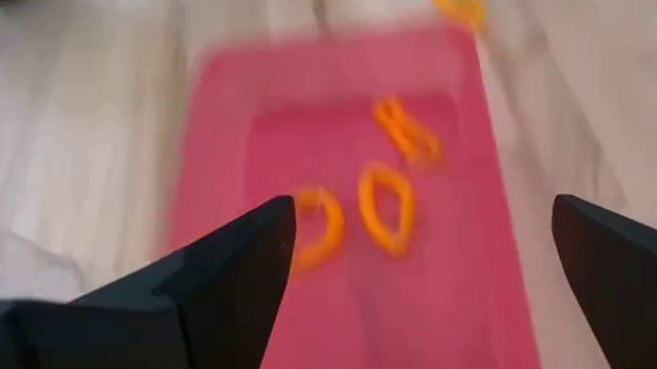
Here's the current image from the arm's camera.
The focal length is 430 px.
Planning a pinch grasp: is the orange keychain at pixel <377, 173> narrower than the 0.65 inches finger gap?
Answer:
no
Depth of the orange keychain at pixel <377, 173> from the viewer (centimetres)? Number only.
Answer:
30.5
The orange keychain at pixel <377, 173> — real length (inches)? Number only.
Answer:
2.3
